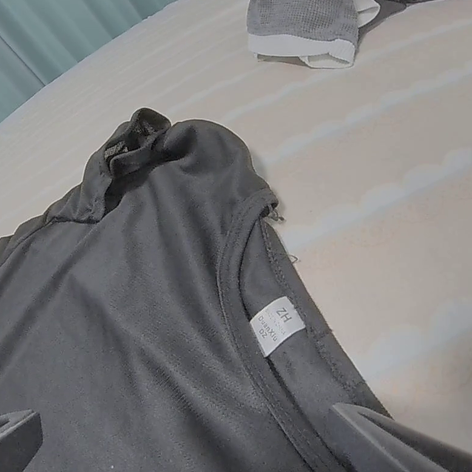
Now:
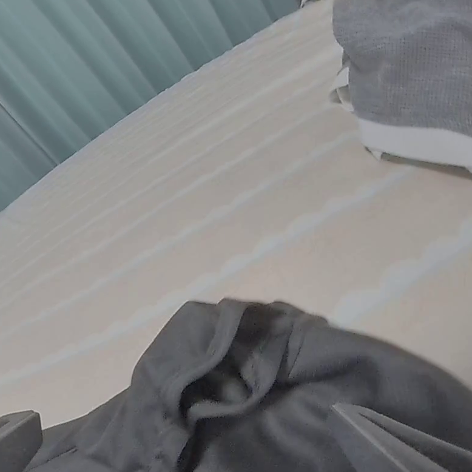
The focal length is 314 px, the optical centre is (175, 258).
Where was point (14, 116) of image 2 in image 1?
[6, 41]
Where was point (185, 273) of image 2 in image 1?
hidden
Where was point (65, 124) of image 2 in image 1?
[54, 48]
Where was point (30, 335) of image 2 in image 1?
[19, 191]
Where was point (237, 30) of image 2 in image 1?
out of view
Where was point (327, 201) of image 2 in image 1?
[214, 84]
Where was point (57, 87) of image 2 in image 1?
[49, 14]
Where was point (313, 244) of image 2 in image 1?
[196, 106]
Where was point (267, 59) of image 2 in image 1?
out of view
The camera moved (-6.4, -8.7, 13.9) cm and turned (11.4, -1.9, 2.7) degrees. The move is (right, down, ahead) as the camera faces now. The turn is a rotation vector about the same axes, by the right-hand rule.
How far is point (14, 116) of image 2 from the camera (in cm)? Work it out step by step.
In image 1: (6, 41)
Lens distortion: too large to triangulate
Estimated depth ≈ 130.9 cm
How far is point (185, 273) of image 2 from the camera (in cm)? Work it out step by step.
In image 1: hidden, so can't triangulate
Estimated depth ≈ 25.3 cm
